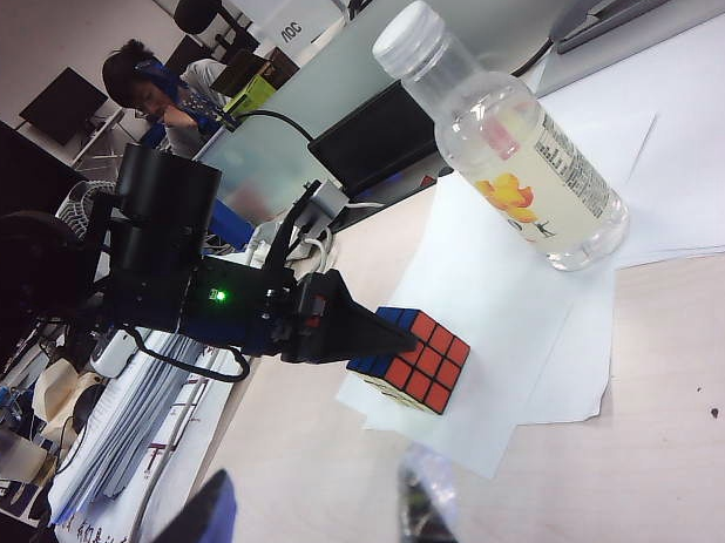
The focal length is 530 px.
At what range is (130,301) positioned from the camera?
332 mm

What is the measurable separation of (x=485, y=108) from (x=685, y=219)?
0.147m

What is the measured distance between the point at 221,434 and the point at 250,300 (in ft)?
1.205

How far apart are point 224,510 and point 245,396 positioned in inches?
5.80

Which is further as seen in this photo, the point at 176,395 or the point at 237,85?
the point at 237,85

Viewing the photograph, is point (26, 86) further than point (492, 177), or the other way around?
point (26, 86)

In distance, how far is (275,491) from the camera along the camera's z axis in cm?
49.5

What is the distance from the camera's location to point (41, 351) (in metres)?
1.699

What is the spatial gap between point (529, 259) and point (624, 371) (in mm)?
131

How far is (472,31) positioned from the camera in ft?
2.013

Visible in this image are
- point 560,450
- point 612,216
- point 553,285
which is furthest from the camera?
point 553,285

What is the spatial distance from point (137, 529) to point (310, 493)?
309 mm

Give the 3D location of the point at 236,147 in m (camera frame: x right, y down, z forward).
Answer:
(-0.212, -0.209, 0.897)

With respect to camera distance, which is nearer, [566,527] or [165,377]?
[566,527]

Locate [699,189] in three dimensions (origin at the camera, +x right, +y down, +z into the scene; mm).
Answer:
(213, -52, 337)

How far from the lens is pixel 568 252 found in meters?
0.359

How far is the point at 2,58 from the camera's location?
13.142 feet

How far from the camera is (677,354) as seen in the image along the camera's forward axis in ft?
0.944

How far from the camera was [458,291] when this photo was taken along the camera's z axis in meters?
0.463

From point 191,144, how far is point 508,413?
1903 mm

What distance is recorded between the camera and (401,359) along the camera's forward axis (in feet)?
1.228

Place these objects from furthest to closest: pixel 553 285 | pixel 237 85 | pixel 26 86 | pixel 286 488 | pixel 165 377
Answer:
1. pixel 26 86
2. pixel 237 85
3. pixel 165 377
4. pixel 286 488
5. pixel 553 285

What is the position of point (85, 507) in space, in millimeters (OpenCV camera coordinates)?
(-409, 348, 793)
